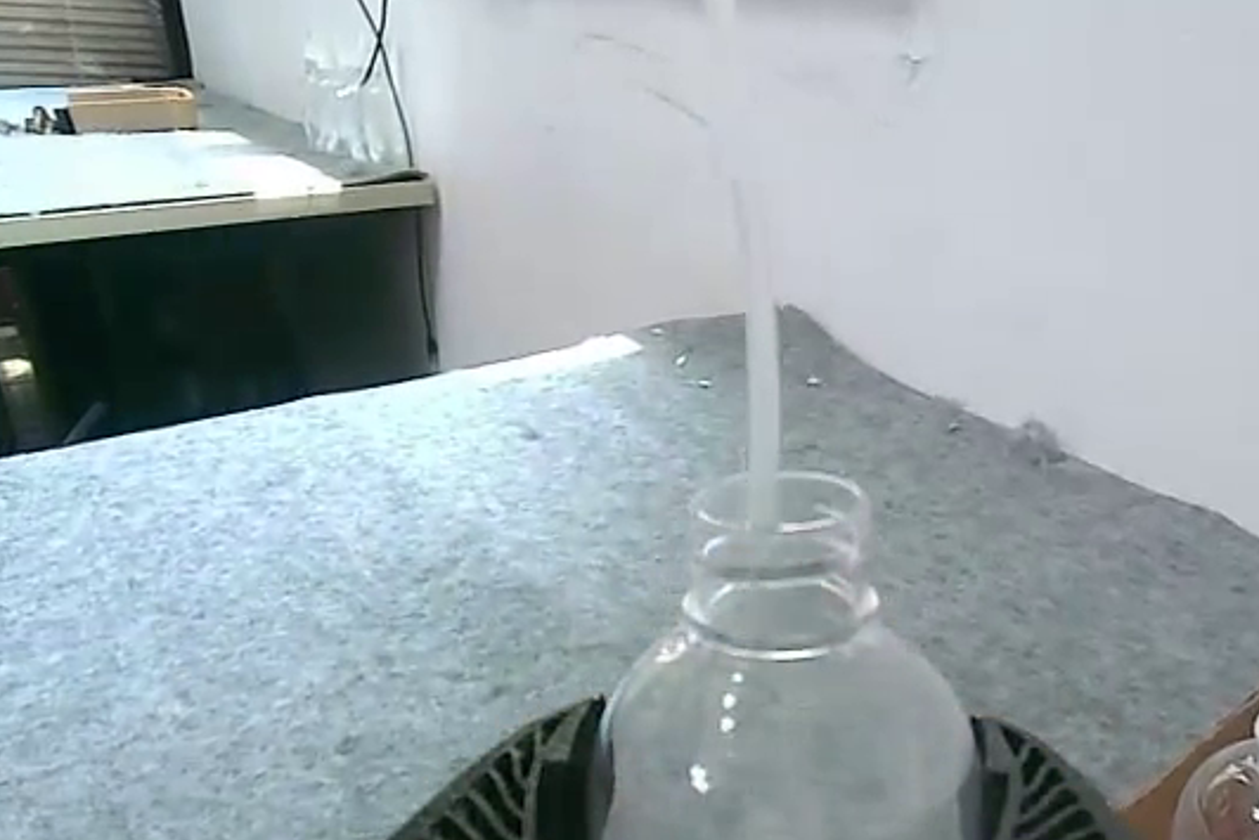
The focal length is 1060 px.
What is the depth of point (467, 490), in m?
0.509
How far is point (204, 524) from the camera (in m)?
0.470
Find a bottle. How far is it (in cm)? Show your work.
Pixel: (784, 793)
Endpoints: (597, 780), (976, 780)
Span in pixels = 976 − 597 = 379 px
Actual span ≈ 4.2 cm
Distance from the camera = focal length × actual span / span in pixels = 1060 × 4.2 / 379 = 11.7 cm
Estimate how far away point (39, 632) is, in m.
0.394
